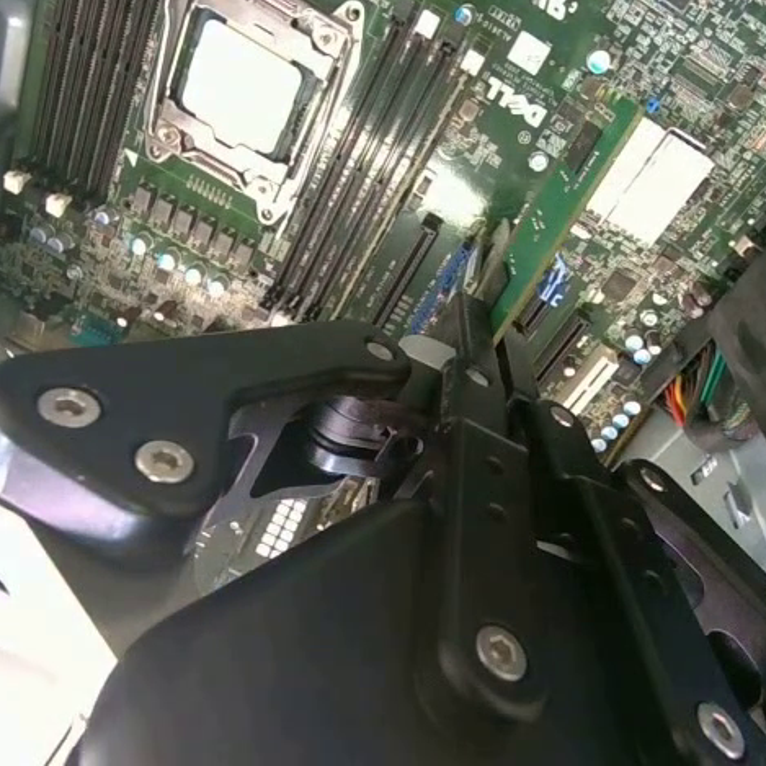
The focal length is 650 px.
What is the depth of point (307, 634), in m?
0.066
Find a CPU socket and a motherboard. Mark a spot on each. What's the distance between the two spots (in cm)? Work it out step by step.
CPU socket: at (262, 64), depth ≈ 25.7 cm
Motherboard: at (262, 154), depth ≈ 27.8 cm
Gap across the image ≈ 3.0 cm
Depth gap = 27.8 − 25.7 = 2.1 cm
Total distance = √(gap across the image² + depth gap²) = √(3.0² + 2.1²) = 3.7 cm
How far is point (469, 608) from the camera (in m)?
0.068
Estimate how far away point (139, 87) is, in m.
0.275
